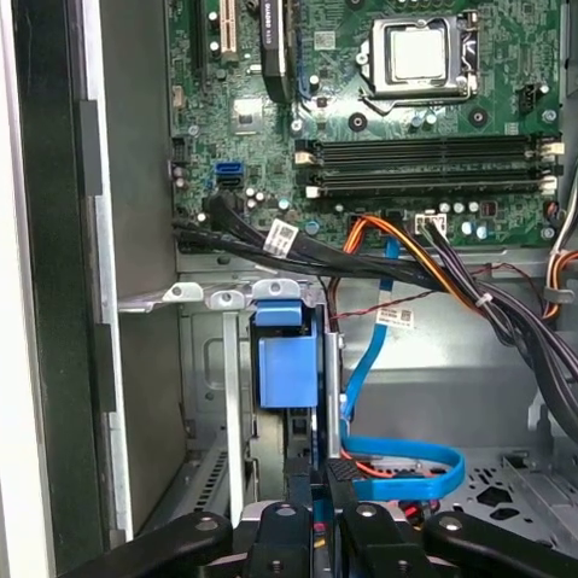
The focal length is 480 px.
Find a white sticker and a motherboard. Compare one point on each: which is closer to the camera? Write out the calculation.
White sticker: pixel (282, 234), depth ≈ 24.1 cm
Motherboard: pixel (326, 111), depth ≈ 30.5 cm
Compare the depths: 24.1 < 30.5
Closer to the camera: white sticker
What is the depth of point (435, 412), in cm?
33.8
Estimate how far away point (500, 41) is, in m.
0.295
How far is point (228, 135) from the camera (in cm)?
31.0
